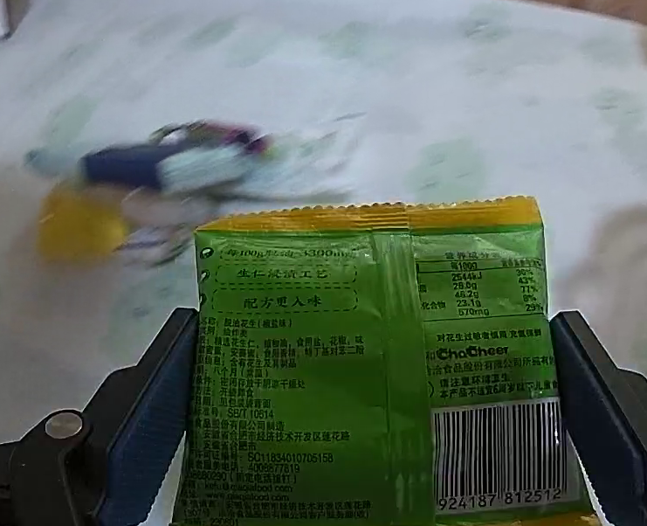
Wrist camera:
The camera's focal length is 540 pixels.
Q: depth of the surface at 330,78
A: Around 37.2 cm.
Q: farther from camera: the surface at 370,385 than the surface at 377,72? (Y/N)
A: N
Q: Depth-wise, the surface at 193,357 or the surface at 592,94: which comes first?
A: I'd say the surface at 193,357.
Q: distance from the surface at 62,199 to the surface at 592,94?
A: 35.4 cm
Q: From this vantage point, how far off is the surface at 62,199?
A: The camera is 23.4 cm from the surface at 62,199.
